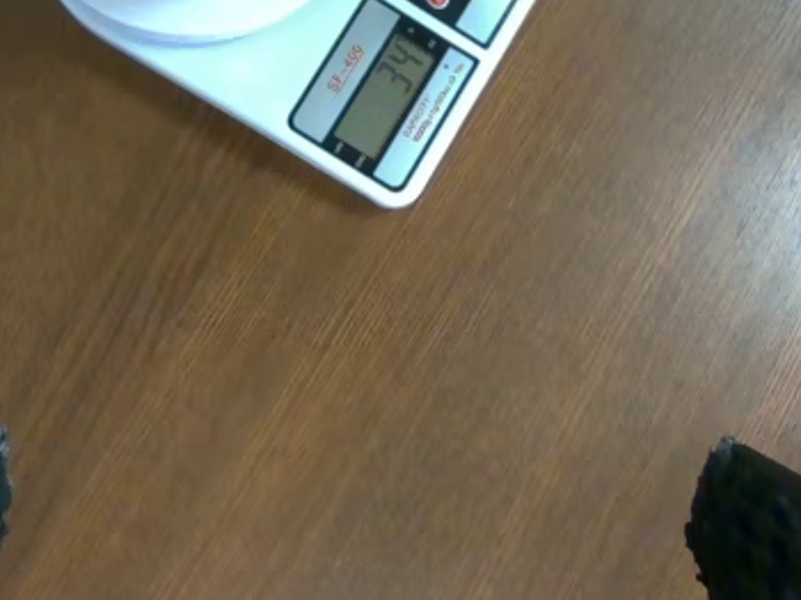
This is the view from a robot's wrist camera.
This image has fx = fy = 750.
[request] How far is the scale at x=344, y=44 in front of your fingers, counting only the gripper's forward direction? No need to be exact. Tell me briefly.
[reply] 9 inches or so.
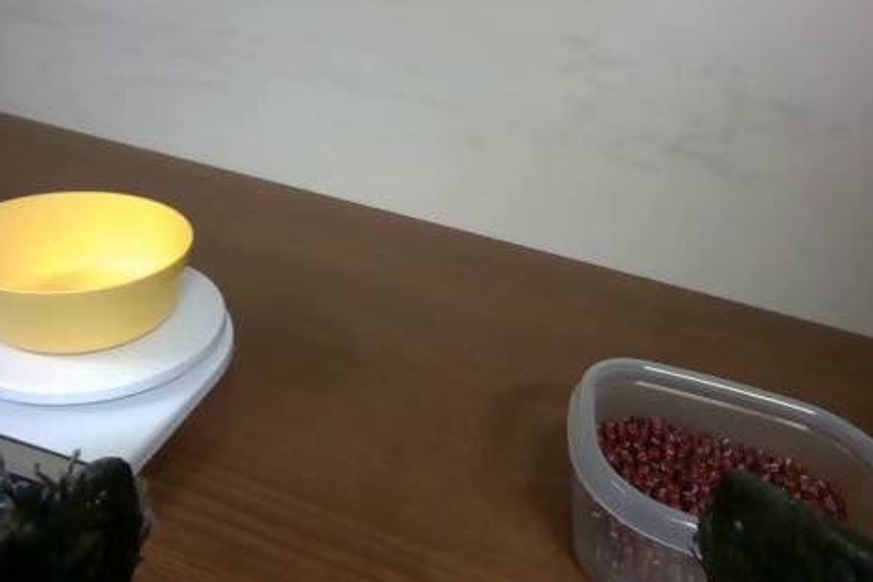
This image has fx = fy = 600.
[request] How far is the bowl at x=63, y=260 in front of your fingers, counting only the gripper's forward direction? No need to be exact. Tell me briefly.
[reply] 10 inches or so.
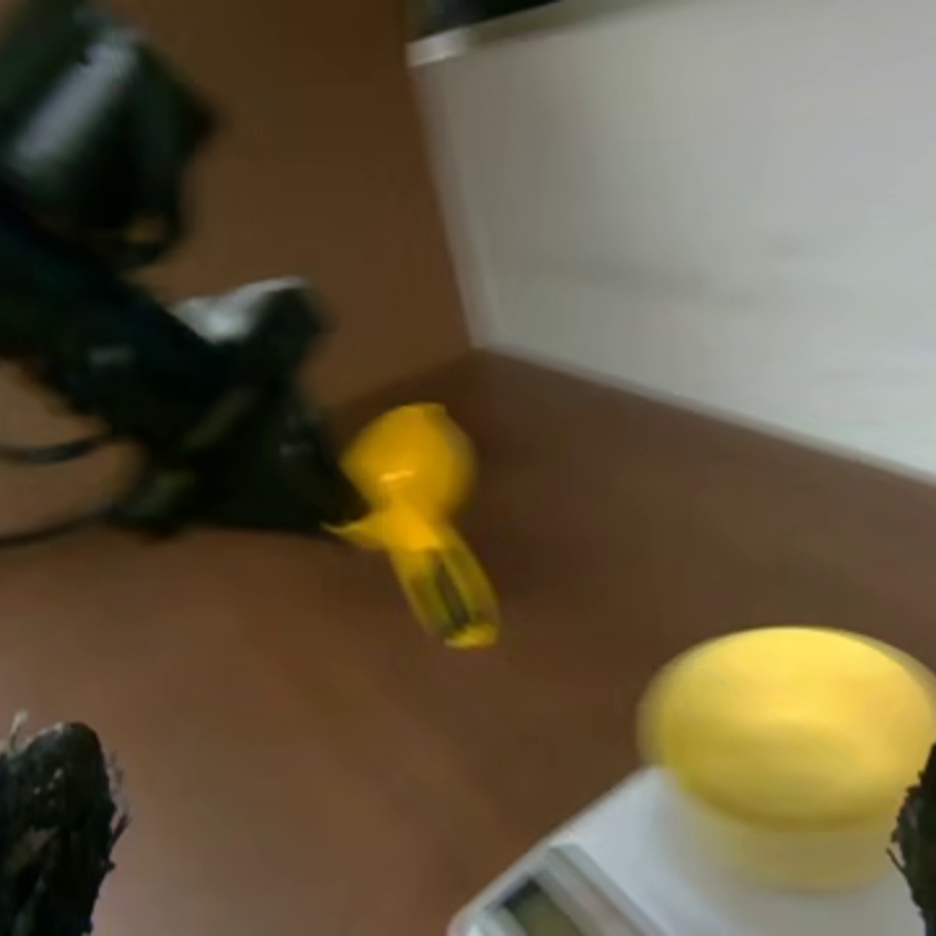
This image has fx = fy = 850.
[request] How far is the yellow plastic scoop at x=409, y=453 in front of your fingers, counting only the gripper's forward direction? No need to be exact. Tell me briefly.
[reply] 10 inches or so.
